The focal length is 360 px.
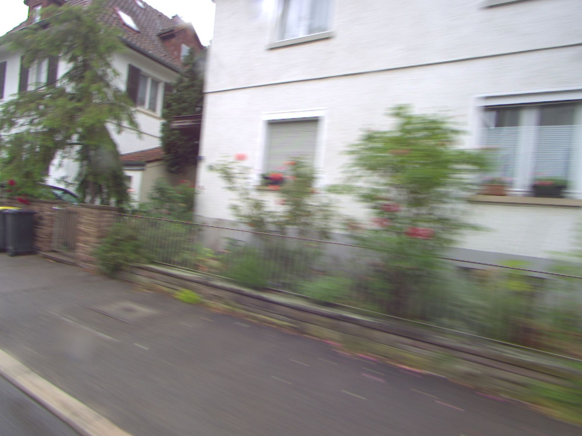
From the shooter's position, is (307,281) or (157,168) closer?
(307,281)

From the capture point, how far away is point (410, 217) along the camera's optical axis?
18.4 feet

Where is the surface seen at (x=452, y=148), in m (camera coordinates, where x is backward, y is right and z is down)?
(-3.46, 1.52, -0.63)

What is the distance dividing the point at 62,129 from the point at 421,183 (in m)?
7.57

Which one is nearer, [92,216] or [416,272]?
[416,272]

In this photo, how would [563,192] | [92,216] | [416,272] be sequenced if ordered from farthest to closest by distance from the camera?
[92,216]
[563,192]
[416,272]

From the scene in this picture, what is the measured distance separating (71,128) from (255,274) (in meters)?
5.21

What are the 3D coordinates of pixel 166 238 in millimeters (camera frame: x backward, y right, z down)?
(-6687, -2352, 382)

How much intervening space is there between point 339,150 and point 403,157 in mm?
3669

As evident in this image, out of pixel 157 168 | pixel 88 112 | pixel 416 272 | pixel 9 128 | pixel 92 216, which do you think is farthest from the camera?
pixel 157 168

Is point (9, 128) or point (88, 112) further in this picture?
point (9, 128)

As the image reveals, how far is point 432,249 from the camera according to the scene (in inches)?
147

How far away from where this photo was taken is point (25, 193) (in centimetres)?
744

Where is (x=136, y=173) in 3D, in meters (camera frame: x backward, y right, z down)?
(-12.10, -5.27, -1.44)

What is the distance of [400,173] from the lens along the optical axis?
4656mm

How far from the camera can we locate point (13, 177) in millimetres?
7069

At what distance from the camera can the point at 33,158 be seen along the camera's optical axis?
7.61 meters

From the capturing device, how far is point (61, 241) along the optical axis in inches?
293

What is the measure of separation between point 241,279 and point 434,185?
283 cm

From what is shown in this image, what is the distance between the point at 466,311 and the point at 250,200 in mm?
4227

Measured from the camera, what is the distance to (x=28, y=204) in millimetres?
7690

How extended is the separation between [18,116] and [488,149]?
1012 centimetres

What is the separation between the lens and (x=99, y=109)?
898cm
